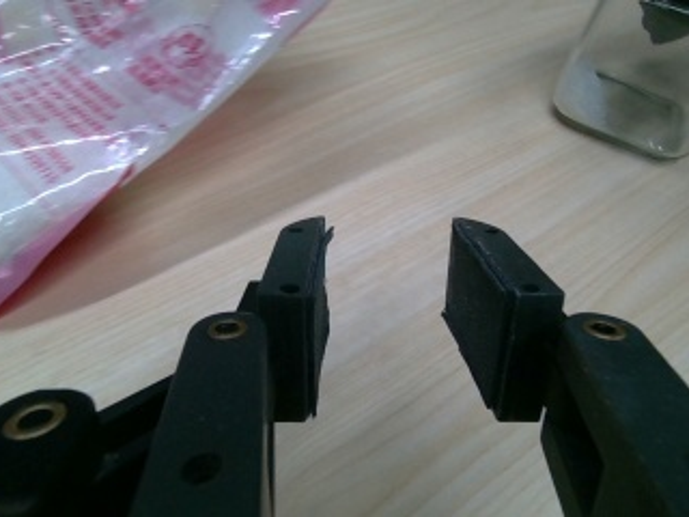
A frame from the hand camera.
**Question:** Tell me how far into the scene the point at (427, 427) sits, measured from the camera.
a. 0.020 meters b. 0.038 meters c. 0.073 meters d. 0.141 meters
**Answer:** d

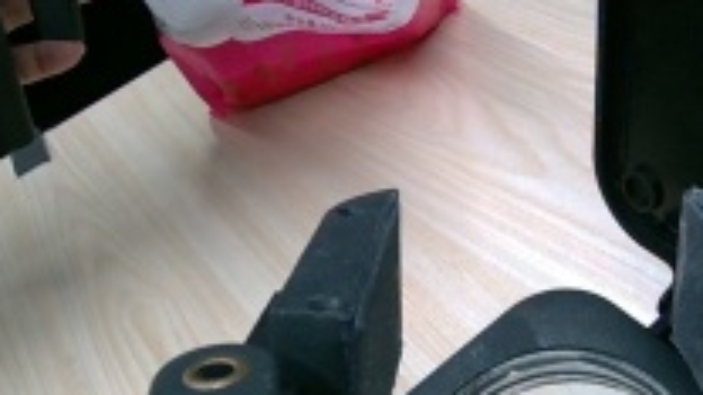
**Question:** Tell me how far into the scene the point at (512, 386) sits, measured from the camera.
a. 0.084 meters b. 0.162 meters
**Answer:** b

